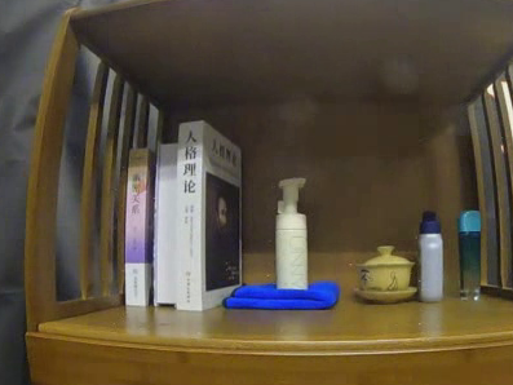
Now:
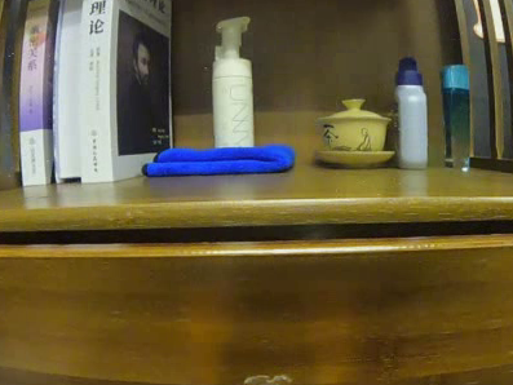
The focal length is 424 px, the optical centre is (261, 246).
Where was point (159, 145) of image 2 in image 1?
[233, 280]
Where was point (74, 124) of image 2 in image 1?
[171, 263]
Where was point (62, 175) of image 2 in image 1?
[159, 300]
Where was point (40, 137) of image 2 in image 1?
[142, 269]
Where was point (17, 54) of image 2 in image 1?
[118, 193]
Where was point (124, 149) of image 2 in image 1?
[210, 285]
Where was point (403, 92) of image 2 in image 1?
[425, 240]
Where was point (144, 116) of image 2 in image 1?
[222, 258]
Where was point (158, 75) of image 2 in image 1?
[232, 222]
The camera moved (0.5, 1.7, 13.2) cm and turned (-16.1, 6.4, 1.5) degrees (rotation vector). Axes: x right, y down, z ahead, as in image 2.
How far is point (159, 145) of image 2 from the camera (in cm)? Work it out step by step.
Same point in image 1: (233, 280)
Lens distortion: too large to triangulate
Estimated depth ≈ 46.2 cm
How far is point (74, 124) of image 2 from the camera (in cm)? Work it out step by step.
Same point in image 1: (171, 263)
Lens distortion: too large to triangulate
Estimated depth ≈ 36.0 cm
